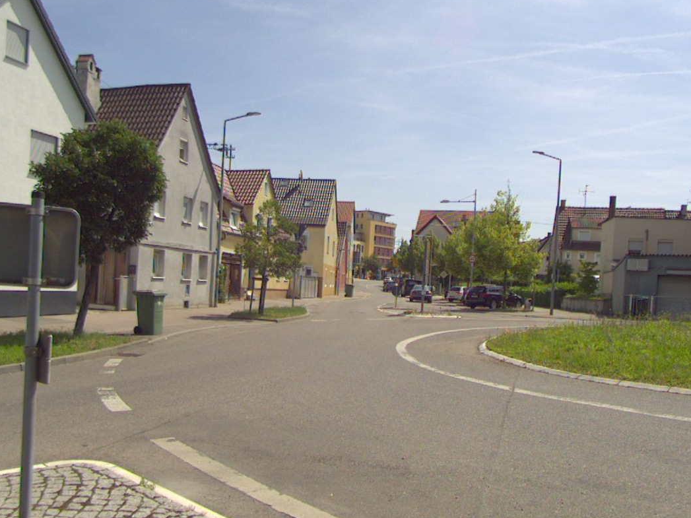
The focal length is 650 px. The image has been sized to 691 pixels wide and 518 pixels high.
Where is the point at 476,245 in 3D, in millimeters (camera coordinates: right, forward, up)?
(8063, 41383, 760)

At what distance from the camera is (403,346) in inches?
573

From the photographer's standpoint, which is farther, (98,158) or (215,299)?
(215,299)

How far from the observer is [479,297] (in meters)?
42.3

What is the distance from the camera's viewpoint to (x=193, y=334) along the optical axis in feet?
51.4

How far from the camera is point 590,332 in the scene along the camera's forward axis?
15127 mm

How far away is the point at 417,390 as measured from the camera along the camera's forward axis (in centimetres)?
885

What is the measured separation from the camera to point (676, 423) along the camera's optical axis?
24.0 feet

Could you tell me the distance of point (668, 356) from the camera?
11376mm

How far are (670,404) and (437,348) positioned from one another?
6.52 meters

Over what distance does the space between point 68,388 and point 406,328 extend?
41.6ft

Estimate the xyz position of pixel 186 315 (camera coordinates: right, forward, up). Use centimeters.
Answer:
(-529, 2110, -181)

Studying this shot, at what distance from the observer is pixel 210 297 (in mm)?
28797

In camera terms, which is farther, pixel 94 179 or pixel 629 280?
pixel 629 280

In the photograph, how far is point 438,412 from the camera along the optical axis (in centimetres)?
751

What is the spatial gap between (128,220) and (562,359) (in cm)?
915

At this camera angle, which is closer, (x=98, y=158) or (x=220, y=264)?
(x=98, y=158)

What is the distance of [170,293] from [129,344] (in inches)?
506

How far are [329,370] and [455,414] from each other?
11.1ft

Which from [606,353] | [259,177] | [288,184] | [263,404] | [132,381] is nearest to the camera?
[263,404]

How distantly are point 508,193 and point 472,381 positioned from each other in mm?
33189

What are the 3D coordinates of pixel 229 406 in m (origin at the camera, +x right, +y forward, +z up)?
(-1.35, 7.35, -1.63)

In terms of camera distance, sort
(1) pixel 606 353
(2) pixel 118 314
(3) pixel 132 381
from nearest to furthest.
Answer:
1. (3) pixel 132 381
2. (1) pixel 606 353
3. (2) pixel 118 314
